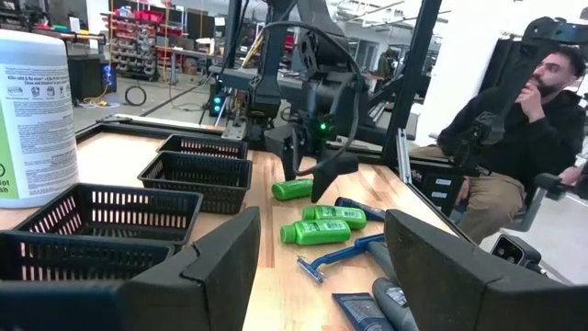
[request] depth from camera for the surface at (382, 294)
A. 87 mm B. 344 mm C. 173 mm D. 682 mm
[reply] B
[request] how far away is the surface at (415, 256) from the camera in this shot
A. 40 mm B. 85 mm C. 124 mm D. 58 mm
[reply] B
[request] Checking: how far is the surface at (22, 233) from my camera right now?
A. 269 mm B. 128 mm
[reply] A
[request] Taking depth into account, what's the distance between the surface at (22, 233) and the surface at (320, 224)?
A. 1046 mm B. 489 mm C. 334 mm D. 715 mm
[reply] C
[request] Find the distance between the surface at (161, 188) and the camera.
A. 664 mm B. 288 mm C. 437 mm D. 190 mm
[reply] C
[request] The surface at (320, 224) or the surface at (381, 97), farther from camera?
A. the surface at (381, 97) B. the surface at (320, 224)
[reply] A
